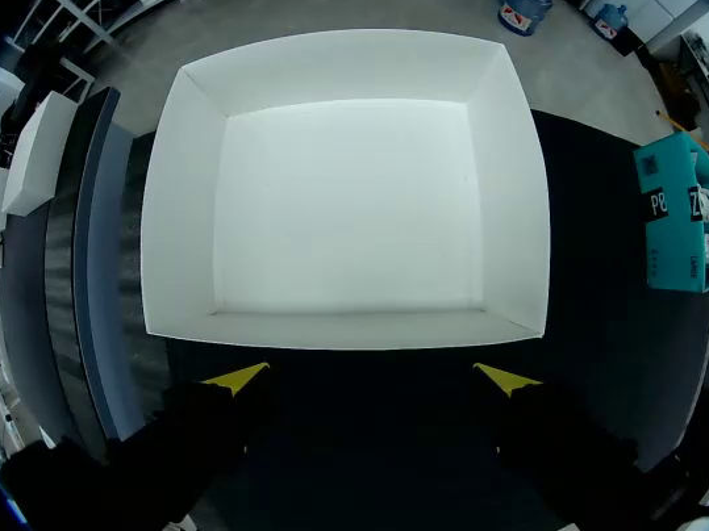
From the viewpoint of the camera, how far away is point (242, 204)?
354 mm

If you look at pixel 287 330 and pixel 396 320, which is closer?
pixel 287 330

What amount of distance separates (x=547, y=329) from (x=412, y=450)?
272 mm

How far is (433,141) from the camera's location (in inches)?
13.34

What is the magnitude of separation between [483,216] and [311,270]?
9.16 inches

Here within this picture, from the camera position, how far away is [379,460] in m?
0.35

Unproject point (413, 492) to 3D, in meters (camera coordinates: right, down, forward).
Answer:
(0.091, 0.379, 0.341)

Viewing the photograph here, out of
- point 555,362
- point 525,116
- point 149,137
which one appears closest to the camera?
point 525,116

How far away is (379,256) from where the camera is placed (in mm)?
344

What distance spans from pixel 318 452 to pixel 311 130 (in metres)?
0.47

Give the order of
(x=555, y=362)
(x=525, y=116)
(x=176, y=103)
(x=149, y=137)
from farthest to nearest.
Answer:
(x=149, y=137) → (x=555, y=362) → (x=176, y=103) → (x=525, y=116)

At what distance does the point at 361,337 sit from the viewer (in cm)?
23.8

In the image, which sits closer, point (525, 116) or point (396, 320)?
point (525, 116)

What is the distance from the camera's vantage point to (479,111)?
298mm

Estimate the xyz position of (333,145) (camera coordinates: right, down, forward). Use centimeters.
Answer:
(-3.0, -16.0, 34.7)

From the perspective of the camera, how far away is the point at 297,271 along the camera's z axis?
1.148 ft

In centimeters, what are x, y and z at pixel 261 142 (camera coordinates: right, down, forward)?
(-13.5, -17.4, 35.3)

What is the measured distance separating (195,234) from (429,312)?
0.31m

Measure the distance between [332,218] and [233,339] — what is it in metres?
0.19

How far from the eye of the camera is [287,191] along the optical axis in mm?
350

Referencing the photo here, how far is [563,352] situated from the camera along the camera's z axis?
328 mm

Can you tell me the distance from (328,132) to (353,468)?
0.50 m

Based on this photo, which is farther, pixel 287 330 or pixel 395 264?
pixel 395 264
